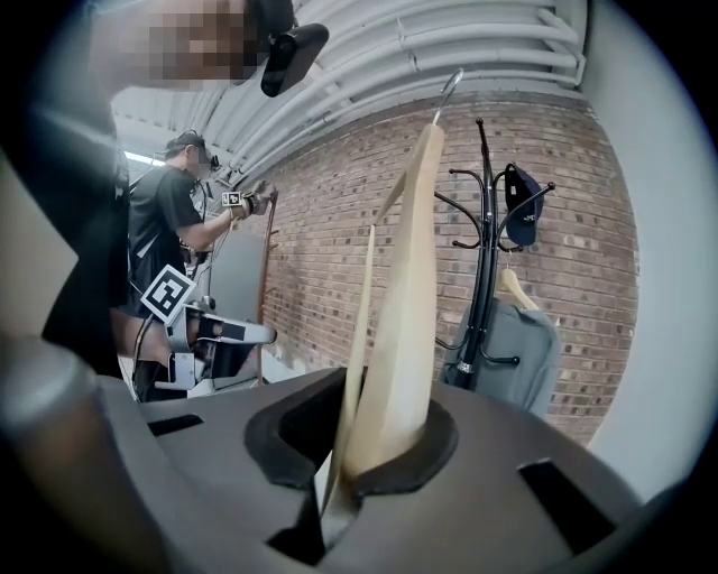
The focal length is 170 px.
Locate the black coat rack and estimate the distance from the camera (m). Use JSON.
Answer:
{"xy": [485, 264], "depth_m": 0.434}

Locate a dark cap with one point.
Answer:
(518, 216)

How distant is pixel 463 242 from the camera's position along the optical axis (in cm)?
71.3

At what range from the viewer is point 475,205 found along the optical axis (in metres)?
0.682

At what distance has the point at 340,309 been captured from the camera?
1.078m

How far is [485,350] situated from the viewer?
1.372 feet

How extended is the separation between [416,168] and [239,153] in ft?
8.124

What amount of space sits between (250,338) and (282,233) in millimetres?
1513

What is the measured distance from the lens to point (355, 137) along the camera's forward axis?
1.100 metres

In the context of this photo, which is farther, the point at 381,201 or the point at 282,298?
the point at 282,298

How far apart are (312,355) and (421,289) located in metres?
1.310

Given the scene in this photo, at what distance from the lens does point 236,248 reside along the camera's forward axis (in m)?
1.286

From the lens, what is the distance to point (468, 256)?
2.302 feet

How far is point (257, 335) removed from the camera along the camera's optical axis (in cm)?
21.3

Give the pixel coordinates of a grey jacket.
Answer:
(515, 351)

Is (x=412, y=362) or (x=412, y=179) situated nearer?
(x=412, y=362)

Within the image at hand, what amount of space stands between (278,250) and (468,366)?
162.8cm

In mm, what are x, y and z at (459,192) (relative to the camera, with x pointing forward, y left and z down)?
(721, -511, -462)

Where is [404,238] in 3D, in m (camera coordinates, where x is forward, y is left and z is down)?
(0.081, -0.023, -0.023)

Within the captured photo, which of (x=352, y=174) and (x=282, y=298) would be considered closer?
(x=352, y=174)

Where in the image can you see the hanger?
(406, 315)
